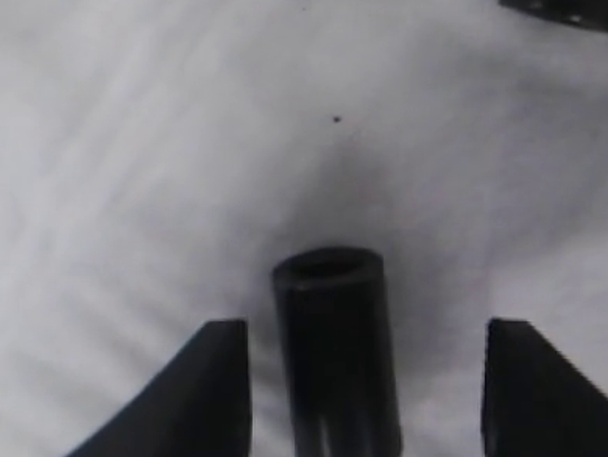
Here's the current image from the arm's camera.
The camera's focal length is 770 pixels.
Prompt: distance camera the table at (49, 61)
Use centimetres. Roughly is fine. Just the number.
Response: 12

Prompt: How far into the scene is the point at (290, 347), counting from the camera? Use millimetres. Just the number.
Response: 121

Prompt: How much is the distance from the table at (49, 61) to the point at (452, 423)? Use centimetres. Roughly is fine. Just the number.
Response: 9

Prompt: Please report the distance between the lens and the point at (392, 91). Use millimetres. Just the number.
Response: 121

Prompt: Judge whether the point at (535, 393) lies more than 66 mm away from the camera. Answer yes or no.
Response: Yes

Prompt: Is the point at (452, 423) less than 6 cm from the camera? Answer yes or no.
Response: No

